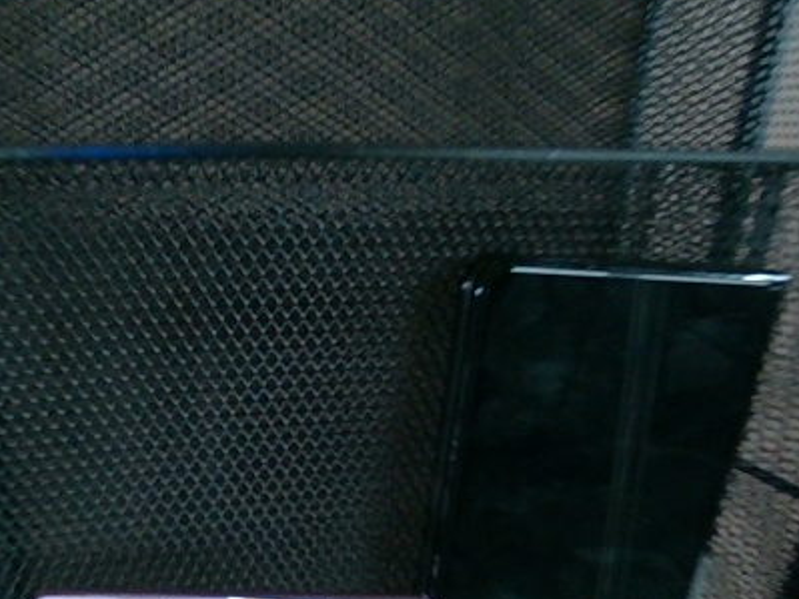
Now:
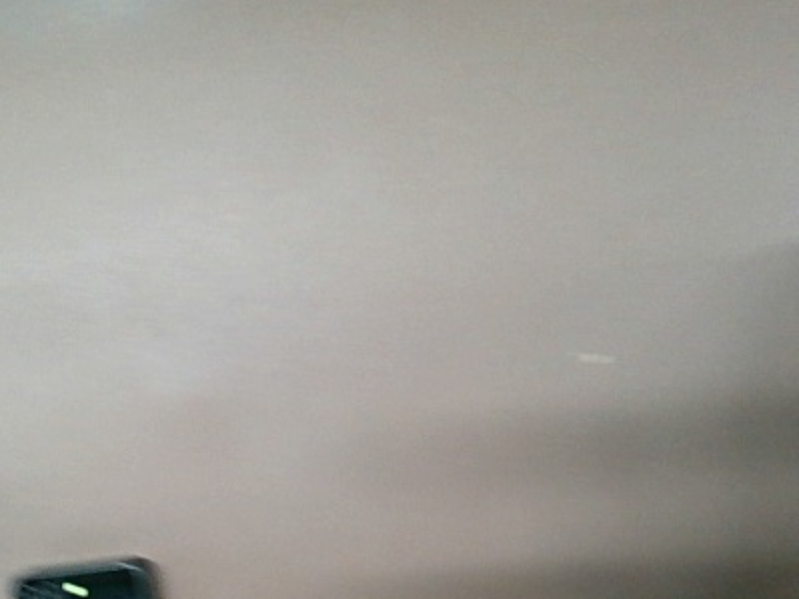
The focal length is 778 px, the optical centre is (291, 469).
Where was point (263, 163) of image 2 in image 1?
out of view
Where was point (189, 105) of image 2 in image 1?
out of view
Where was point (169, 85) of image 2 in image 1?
out of view
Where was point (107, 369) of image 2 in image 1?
out of view
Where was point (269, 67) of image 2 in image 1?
out of view
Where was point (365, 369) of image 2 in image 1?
out of view
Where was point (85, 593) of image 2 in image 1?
out of view
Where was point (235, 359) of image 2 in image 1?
out of view
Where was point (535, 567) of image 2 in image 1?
out of view
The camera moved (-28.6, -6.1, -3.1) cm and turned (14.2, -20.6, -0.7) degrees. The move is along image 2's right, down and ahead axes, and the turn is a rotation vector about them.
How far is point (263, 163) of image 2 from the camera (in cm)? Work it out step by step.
Same point in image 1: out of view, so can't triangulate
Depth by eye: about 34.7 cm
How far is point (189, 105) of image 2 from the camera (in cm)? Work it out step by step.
Same point in image 1: out of view, so can't triangulate
Depth by eye: about 34.9 cm
